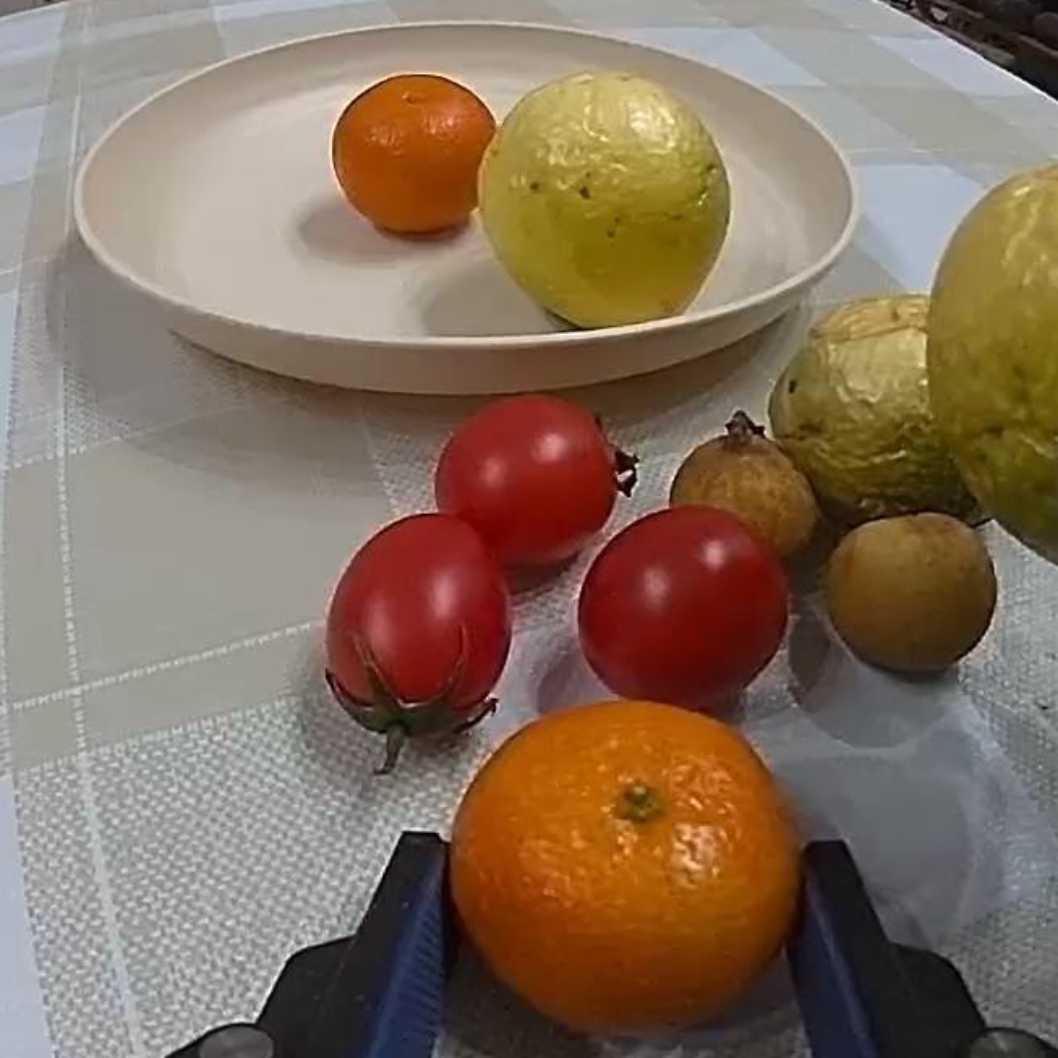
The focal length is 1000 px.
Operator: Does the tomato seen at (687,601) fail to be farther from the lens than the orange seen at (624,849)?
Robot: no
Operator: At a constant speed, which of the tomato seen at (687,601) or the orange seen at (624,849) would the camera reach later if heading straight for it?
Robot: the tomato
